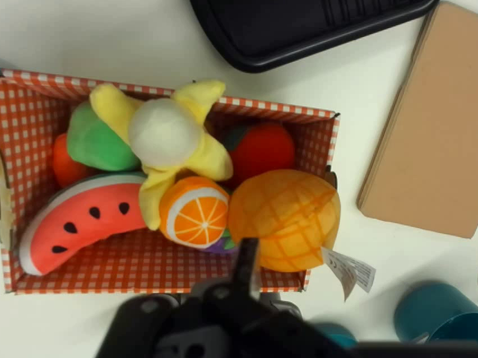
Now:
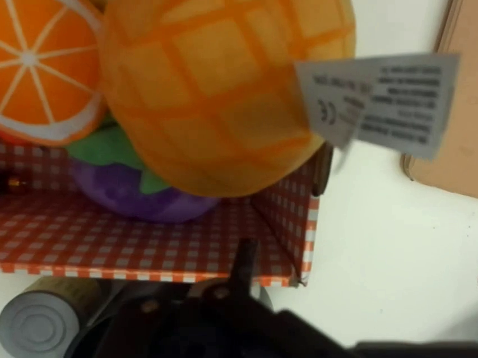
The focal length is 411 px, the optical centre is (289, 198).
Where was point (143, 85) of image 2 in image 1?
[264, 250]
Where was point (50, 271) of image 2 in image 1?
[182, 292]
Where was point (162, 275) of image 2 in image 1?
hidden
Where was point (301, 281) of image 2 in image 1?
[303, 289]
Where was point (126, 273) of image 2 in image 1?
hidden
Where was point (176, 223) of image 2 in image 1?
[231, 253]
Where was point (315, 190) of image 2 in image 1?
hidden
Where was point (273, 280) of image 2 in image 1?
[289, 289]
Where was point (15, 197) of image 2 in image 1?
[134, 237]
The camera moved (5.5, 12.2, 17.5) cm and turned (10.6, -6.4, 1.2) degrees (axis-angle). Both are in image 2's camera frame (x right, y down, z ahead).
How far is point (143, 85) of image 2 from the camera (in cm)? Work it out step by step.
Match in image 1: (264, 250)
Lens distortion: small
Corrected for the turn = (264, 250) rotated by (-10.6, 6.4, -1.2) degrees = (312, 330)
Shift in y = 330 - 85 = 245 px
Pixels from centre = 330 - 198 = 132 px
Depth = (focal length * move down - pixels from centre * move ahead) / shift = (411 * 12.2 - 132 * 17.5) / 245 = (5014.2 - 2310) / 245 = 2704.2 / 245 = 11.0 cm
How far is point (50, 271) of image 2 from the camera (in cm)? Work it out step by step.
Match in image 1: (182, 292)
Lens distortion: small
Corrected for the turn = (182, 292) rotated by (-10.6, 6.4, -1.2) degrees = (228, 375)
Shift in x = 228 - 50 = 178 px
Pixels from centre = 228 - 289 = -61 px
Depth = (focal length * move right - pixels from centre * move ahead) / shift = (411 * 5.5 - (-61) * 17.5) / 178 = (2260.5 - (-1067.5)) / 178 = 3328 / 178 = 18.7 cm
